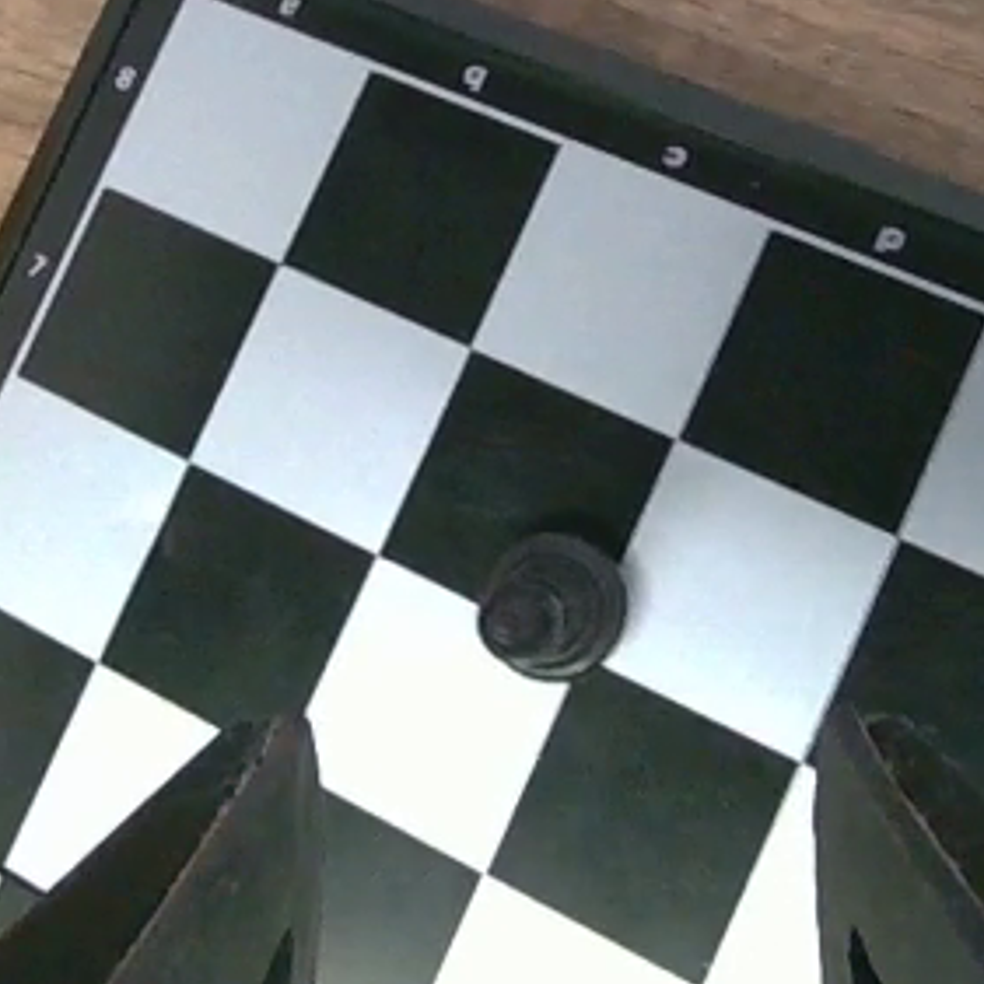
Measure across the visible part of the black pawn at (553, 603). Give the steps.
Real size ≈ 1.9 cm
Endpoints: (553, 534), (553, 677)
Size in the image = 677 − 534 = 143 px
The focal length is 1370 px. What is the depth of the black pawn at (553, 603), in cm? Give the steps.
Distance from the camera = focal length × real size ÷ size in the image = 1370 × 1.9 ÷ 143 = 18.2 cm
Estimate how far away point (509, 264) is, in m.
0.193
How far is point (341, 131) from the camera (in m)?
0.201
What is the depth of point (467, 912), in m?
0.181
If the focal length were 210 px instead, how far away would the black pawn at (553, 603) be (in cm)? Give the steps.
Distance from the camera = focal length × real size ÷ size in the image = 210 × 1.9 ÷ 143 = 2.8 cm
